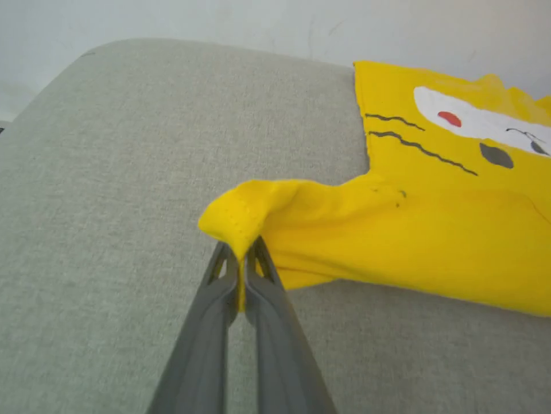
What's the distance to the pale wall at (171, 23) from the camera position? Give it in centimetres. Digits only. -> 45.5
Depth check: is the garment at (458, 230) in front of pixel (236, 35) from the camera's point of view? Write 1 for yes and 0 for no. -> 1
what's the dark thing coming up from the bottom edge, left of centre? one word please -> gripper
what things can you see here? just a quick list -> yellow cloth, gripper, grey surface, pale wall
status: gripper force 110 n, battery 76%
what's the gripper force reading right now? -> 110 n
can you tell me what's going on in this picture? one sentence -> a gripper is pinching a piece of yellow fabric with a printed face design on a grey surface by a pale wall.
